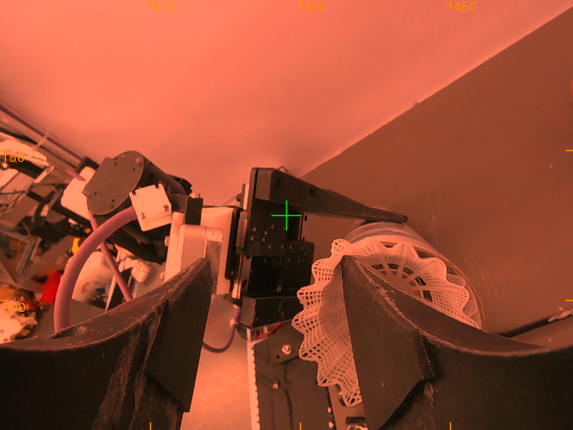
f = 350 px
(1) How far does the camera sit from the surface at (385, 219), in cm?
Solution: 26.6
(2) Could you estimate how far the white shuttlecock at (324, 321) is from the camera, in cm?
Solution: 16.0
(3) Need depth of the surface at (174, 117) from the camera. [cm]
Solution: 65.4
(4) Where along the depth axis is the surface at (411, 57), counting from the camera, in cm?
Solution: 63.0
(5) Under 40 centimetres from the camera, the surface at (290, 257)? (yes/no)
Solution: yes
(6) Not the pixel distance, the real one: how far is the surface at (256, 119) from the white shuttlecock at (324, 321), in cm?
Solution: 58.0
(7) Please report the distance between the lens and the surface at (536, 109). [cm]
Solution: 48.6
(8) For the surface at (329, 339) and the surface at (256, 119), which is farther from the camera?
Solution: surface at (256, 119)
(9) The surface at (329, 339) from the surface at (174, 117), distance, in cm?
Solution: 59.7
